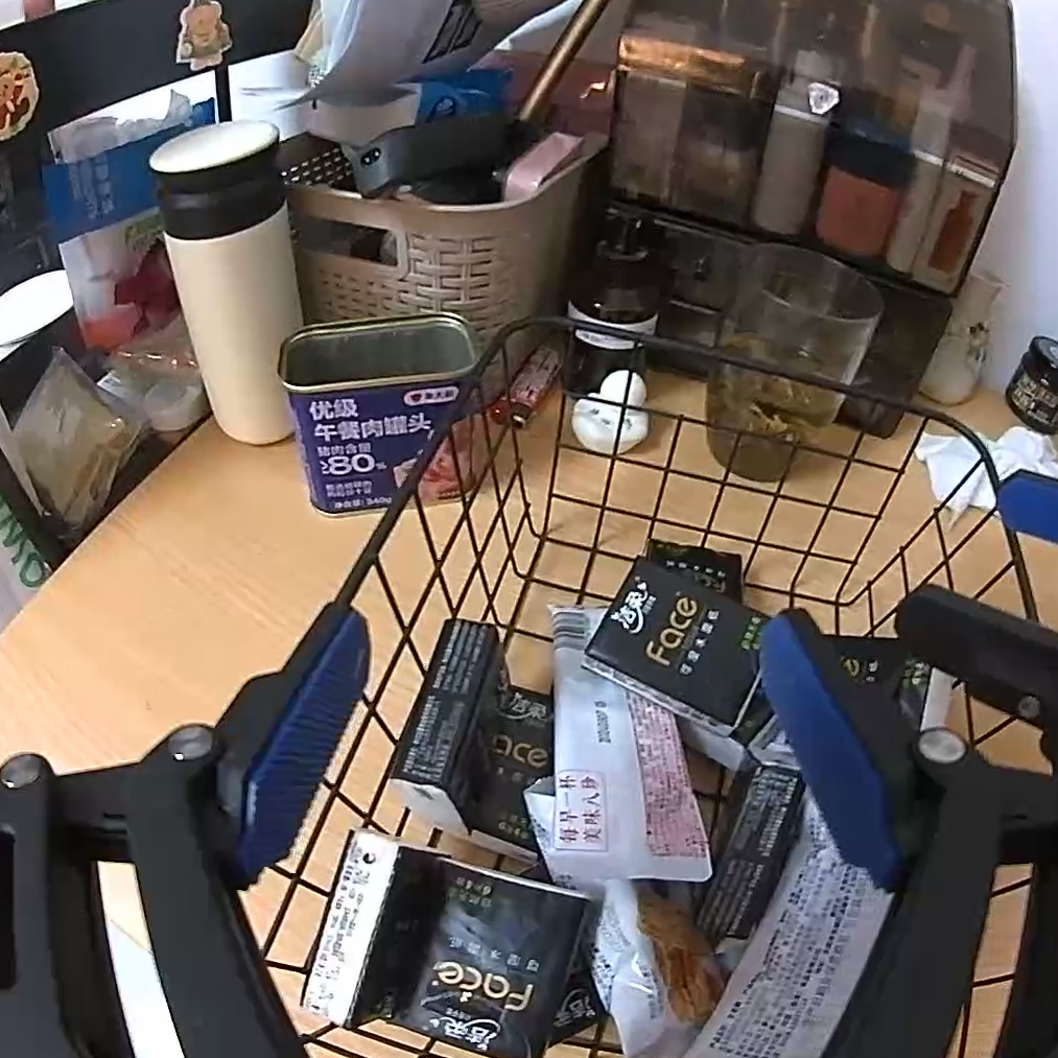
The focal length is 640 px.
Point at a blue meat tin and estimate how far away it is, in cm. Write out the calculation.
Position in the image: (374, 416)
Edges: (293, 426), (454, 403)
Size in the image = √((454 − 293)² + (426 − 403)²) = 163 px
Actual size ≈ 7.5 cm
Distance = focal length × actual size ÷ size in the image = 640 × 7.5 ÷ 163 = 29.4 cm
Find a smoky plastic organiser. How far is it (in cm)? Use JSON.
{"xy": [814, 87], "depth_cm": 29.3}
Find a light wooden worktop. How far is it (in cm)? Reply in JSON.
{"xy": [185, 586], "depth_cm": 27.2}
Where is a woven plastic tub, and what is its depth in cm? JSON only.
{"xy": [444, 252], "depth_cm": 29.9}
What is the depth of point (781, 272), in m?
0.35
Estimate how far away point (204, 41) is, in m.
0.25
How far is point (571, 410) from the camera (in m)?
0.39
